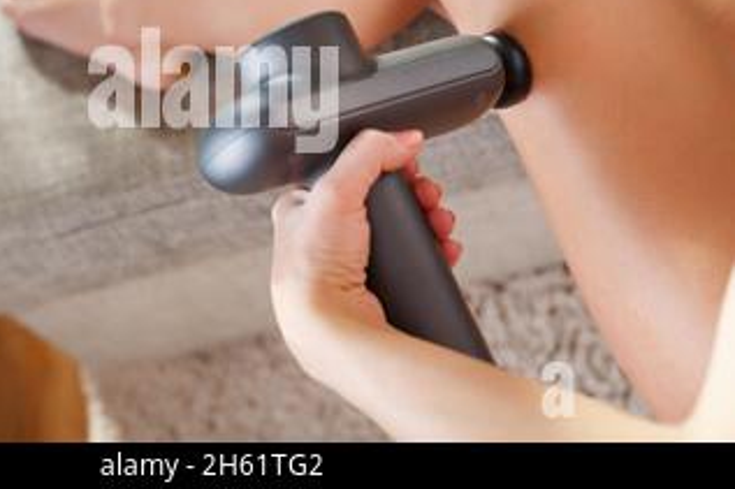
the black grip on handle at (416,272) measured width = 4.1cm.
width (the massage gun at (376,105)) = 17.1cm.
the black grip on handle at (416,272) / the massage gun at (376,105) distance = 9.6cm.
